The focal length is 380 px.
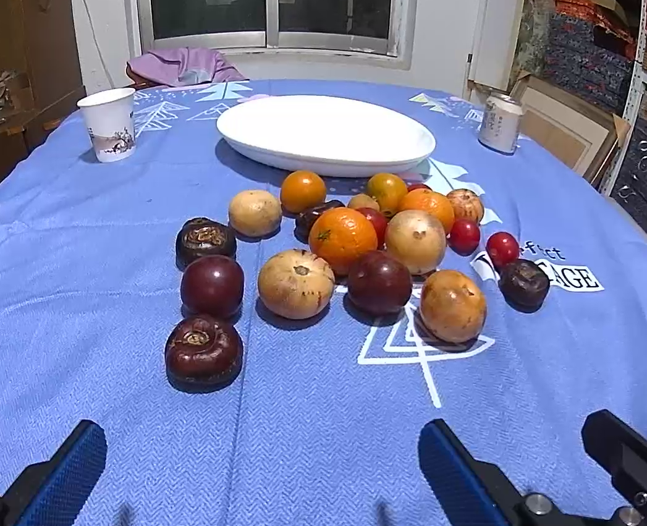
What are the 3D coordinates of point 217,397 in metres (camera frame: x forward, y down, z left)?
(0.178, 0.068, 0.053)

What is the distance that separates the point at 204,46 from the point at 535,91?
1.449 metres

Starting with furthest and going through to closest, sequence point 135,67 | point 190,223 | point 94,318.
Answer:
point 135,67 > point 190,223 > point 94,318

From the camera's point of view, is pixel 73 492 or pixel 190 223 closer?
pixel 73 492

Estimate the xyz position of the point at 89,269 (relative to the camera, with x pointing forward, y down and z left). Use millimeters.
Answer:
(247, 0, 174)

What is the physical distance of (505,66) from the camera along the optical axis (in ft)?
4.903

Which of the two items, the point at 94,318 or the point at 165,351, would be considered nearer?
the point at 165,351

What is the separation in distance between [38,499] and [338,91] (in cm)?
77.6

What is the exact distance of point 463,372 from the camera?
20.5cm

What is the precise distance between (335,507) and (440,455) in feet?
0.238

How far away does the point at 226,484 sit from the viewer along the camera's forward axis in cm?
14.0

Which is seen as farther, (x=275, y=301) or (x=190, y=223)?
(x=190, y=223)

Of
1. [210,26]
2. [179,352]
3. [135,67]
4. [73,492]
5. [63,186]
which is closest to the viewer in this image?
[73,492]

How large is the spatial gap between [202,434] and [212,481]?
0.026m

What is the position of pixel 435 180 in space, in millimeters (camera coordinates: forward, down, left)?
(421, -97, -130)

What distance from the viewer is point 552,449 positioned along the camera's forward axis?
6.18 inches

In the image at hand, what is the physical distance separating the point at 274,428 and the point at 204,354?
5.1 cm

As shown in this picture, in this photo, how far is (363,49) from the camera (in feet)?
5.080

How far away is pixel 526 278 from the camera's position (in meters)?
0.260

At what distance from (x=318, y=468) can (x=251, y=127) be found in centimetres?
42.3

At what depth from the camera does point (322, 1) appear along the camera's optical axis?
55.09 inches

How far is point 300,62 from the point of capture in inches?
57.50

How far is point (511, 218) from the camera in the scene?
1.221ft
